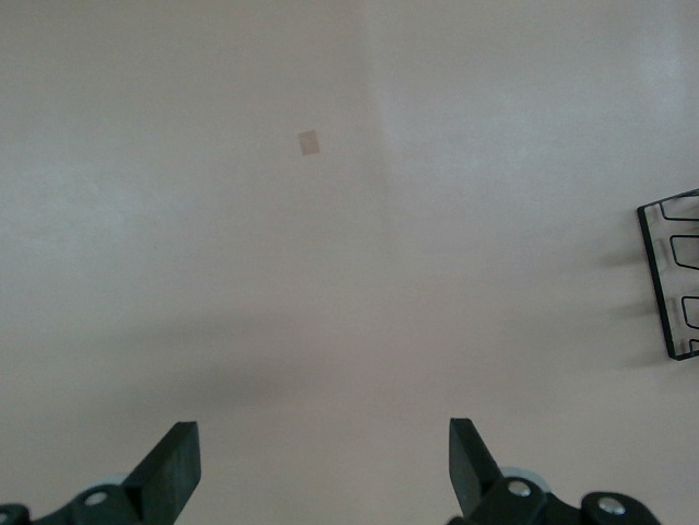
**Question:** Are the camera and the holder at pixel (x=672, y=279) less than 1 metre apart? True or false?
**Answer:** True.

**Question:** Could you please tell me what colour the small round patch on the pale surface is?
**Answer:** The small patch is actually square rather than round, and it is a pinkish beige.

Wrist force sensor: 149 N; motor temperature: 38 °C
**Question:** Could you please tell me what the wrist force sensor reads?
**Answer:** The wrist force sensor reads 149 N.

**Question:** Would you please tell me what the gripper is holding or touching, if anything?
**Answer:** Nothing at all.

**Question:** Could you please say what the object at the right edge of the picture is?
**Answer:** It is a black wire frame with bent wires inside, partly cut off by the edge of the picture.

